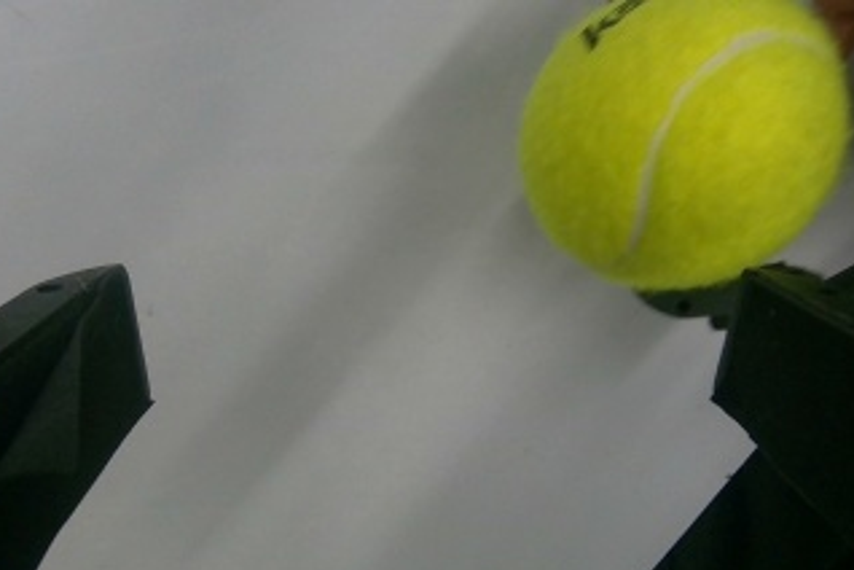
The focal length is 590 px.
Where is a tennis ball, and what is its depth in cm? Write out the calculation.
Position in the image: (688, 125)
Opposite edges: (522, 145), (844, 145)
Size in the image = 844 - 522 = 322 px
Real size ~ 6.5 cm
Distance = focal length * real size / size in the image = 590 * 6.5 / 322 = 11.9 cm
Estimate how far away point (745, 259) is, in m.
0.121
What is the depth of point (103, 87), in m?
0.176
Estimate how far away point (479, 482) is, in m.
0.209
